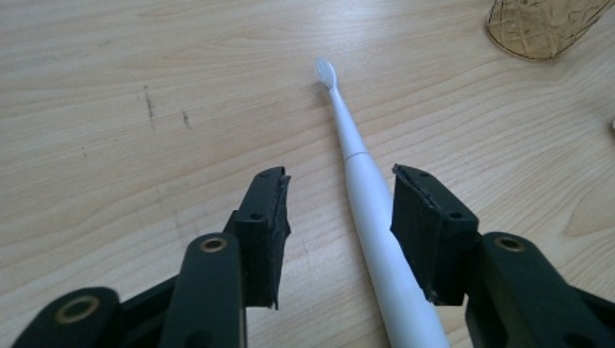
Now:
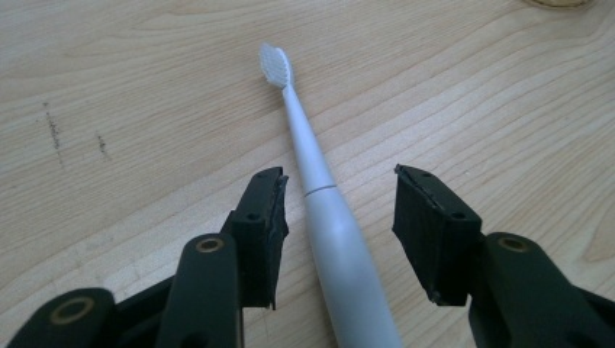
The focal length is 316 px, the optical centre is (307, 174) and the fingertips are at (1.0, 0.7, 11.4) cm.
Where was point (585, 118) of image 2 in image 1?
[559, 134]
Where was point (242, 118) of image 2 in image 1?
[295, 110]
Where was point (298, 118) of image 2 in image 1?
[342, 109]
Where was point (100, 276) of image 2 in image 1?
[176, 210]
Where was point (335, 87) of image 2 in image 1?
[367, 96]
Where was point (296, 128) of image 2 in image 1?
[340, 116]
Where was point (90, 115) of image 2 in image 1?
[178, 97]
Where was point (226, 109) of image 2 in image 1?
[283, 103]
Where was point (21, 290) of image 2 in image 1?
[112, 214]
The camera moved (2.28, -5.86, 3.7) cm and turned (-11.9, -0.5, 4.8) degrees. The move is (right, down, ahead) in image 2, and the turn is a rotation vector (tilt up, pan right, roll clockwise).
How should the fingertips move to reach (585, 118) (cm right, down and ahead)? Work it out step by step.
Same point in image 1: (559, 134)
Lens distortion: small
With the camera's turn undone = (559, 134) rotated by (11.9, 0.5, -4.8) degrees = (571, 41)
Disparity in y = 41 - 118 = -77 px
Pixels from centre = 41 - 174 = -133 px
Depth = (focal length · move down - pixels from centre · move ahead) / disparity = (316 · (-5.86) - (-133) · 3.7) / (-77) = (-1851.76 - (-492.1)) / (-77) = -1359.66 / (-77) = 17.7 cm
Right of the camera = (x - centre x) · depth / focal length = (585 - 307) · 17.7 / 316 = 15.6 cm
Down from the camera = (y - centre y) · depth / focal length = (118 - 174) · 17.7 / 316 = -3.1 cm
From the fingertips = (right, down, depth) - fingertips = (15.6, -3.1, 17.7) - (1.0, 0.7, 11.4) = (14.6, -3.8, 6.3) cm
Between the fingers? no
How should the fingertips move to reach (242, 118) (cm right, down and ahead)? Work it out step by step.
Same point in image 1: (295, 110)
Lens distortion: small
With the camera's turn undone = (295, 110) rotated by (11.9, 0.5, -4.8) degrees = (289, 39)
Disparity in y = 39 - 118 = -79 px
Pixels from centre = 39 - 174 = -135 px
Depth = (focal length · move down - pixels from centre · move ahead) / disparity = (316 · (-5.86) - (-135) · 3.7) / (-79) = (-1851.76 - (-499.5)) / (-79) = -1352.26 / (-79) = 17.1 cm
Right of the camera = (x - centre x) · depth / focal length = (242 - 307) · 17.1 / 316 = -3.5 cm
Down from the camera = (y - centre y) · depth / focal length = (118 - 174) · 17.1 / 316 = -3.0 cm
From the fingertips = (right, down, depth) - fingertips = (-3.5, -3.0, 17.1) - (1.0, 0.7, 11.4) = (-4.5, -3.7, 5.7) cm
Between the fingers? no
